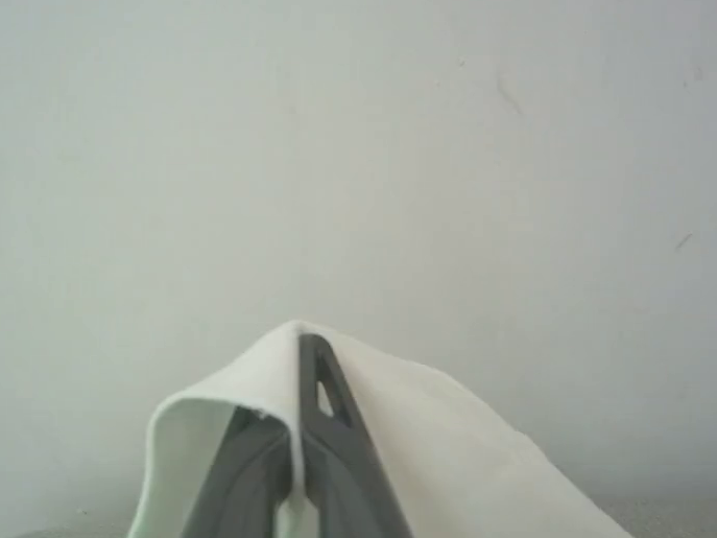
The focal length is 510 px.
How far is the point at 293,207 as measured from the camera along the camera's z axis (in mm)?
358

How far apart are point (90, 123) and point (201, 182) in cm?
8.2

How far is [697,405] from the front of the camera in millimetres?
432

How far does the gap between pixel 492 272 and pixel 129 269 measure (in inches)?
10.73

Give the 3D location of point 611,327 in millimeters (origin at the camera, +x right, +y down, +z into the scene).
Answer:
(191, 45, 399)

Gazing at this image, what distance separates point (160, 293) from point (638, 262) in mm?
354

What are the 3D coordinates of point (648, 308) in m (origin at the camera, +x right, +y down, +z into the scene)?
(0.214, 0.030, 0.391)

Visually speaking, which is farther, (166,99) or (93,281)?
(93,281)

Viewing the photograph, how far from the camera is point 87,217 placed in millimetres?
363

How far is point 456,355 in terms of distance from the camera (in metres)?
0.414

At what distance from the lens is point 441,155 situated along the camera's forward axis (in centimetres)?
34.1

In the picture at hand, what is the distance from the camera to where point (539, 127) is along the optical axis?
333 millimetres

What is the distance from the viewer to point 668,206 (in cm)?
35.5

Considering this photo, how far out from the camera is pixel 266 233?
367 mm

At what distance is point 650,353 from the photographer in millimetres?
409

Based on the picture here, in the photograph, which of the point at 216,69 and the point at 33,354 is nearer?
the point at 216,69

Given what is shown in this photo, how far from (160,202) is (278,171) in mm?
89

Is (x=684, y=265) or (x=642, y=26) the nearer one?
(x=642, y=26)

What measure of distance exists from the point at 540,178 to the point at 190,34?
23.7 centimetres

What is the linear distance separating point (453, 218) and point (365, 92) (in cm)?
10.3

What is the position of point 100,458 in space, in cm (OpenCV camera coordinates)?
(-26.1, 19.1, 48.1)
